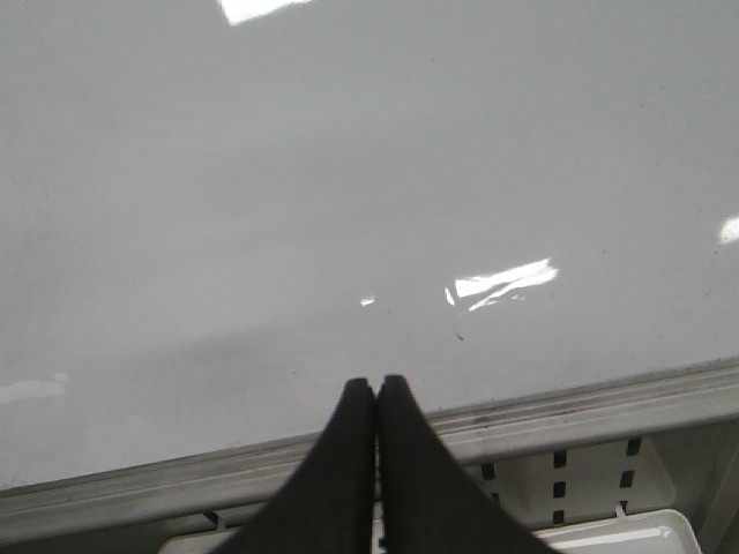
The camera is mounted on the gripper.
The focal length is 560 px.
pixel (445, 397)/pixel (433, 510) farther from lens ... Pixel (445, 397)
viewer distance to pixel (68, 189) ... 22.5 centimetres
depth of pixel (493, 276) ... 21.1 centimetres
